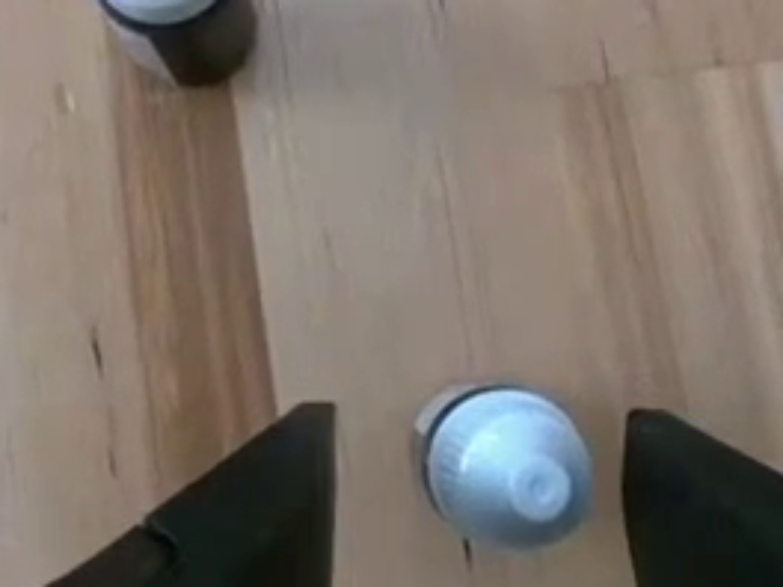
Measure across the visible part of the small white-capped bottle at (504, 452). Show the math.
Actual size: about 1.7 cm
Opposite edges: (497, 390), (517, 549)
Size in the image = sqrt((517 - 497)^2 + (549 - 390)^2) = 160 px
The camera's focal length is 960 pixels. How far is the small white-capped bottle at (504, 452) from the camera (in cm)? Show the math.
Depth = focal length * actual size / size in the image = 960 * 1.7 / 160 = 10.2 cm
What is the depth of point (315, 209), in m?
0.142
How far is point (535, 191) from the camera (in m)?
0.144
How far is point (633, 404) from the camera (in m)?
0.141
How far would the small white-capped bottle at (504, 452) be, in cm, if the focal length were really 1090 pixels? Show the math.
Depth = focal length * actual size / size in the image = 1090 * 1.7 / 160 = 11.6 cm
